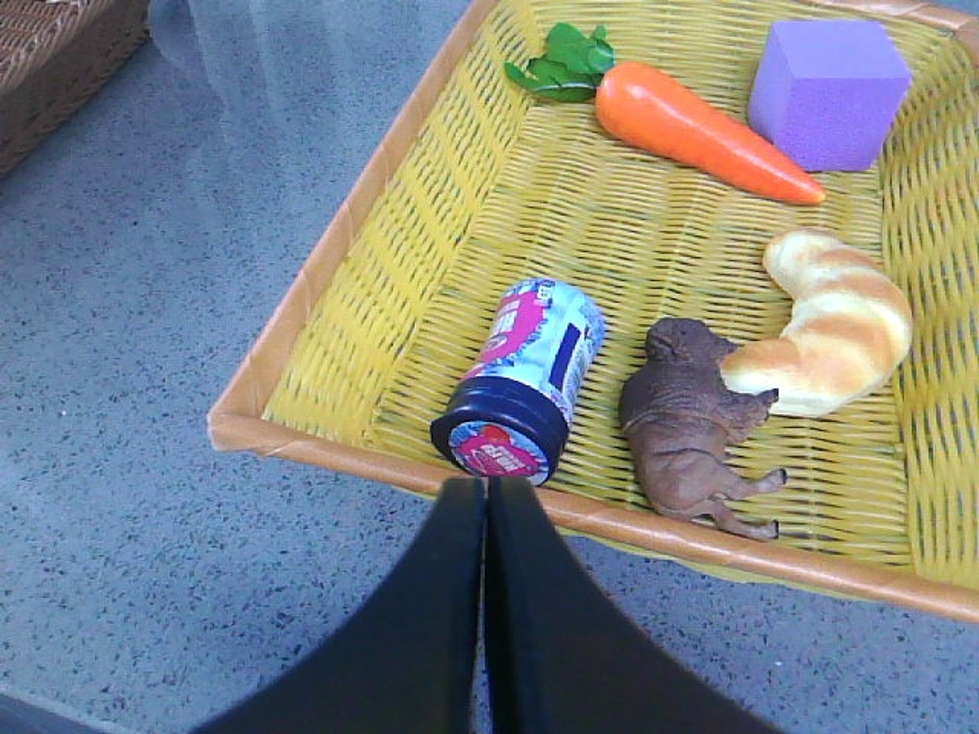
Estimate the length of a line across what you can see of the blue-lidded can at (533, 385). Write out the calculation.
True size ≈ 4.0 cm
Edge pixels: (479, 356), (572, 406)
Size in the image = √((572 - 479)² + (406 - 356)²) = 106 px
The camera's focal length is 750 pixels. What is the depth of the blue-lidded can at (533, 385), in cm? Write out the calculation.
Distance from the camera = focal length × true size / size in the image = 750 × 4.0 / 106 = 28.3 cm
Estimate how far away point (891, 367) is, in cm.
31.7
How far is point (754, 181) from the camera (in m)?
0.42
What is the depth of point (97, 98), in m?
0.48
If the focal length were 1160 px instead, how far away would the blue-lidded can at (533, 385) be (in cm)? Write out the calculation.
Distance from the camera = focal length × true size / size in the image = 1160 × 4.0 / 106 = 43.8 cm
